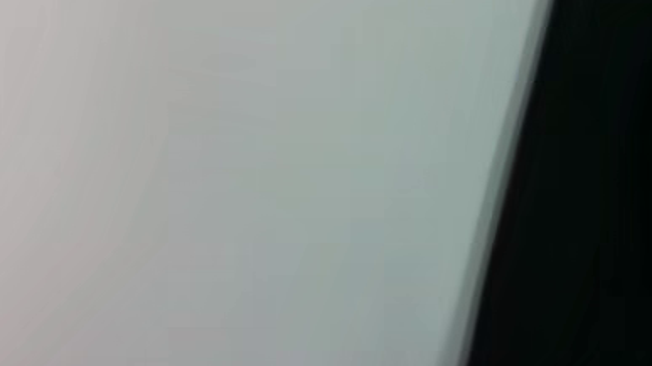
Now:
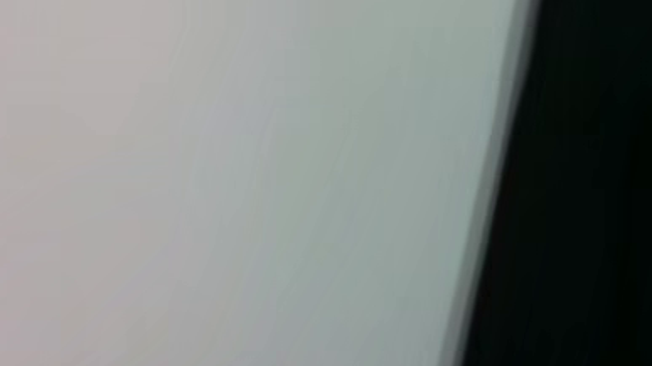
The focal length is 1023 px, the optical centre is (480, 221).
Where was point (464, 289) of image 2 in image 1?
[512, 112]
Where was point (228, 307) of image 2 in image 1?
[323, 72]
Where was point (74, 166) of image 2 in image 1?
out of view
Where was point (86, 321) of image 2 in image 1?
[209, 50]
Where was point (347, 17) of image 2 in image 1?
out of view
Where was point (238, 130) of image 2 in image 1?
out of view
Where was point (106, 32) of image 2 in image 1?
out of view
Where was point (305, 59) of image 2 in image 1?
out of view
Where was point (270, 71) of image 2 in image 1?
out of view
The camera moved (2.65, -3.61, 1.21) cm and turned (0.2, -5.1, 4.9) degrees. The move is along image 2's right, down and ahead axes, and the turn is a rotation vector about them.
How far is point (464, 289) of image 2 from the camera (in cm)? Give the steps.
Match in image 1: (512, 112)
Lens distortion: small
With the camera's turn undone = (512, 112) rotated by (-0.2, 5.1, -4.9) degrees = (594, 109)
Parallax in y = 109 - 289 = -180 px
Pixels from centre = 109 - 221 = -112 px
Depth = (focal length * move down - pixels from centre * move ahead) / parallax = (1023 * (-3.61) - (-112) * 1.21) / (-180) = (-3693.03 - (-135.52)) / (-180) = -3557.51 / (-180) = 19.8 cm
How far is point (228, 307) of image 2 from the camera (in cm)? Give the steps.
Match in image 1: (323, 72)
Lens distortion: small
With the camera's turn undone = (323, 72) rotated by (-0.2, 5.1, -4.9) degrees = (403, 87)
Parallax in y = 87 - 307 = -220 px
Pixels from centre = 87 - 221 = -134 px
Depth = (focal length * move down - pixels from centre * move ahead) / parallax = (1023 * (-3.61) - (-134) * 1.21) / (-220) = (-3693.03 - (-162.14)) / (-220) = -3530.89 / (-220) = 16.0 cm
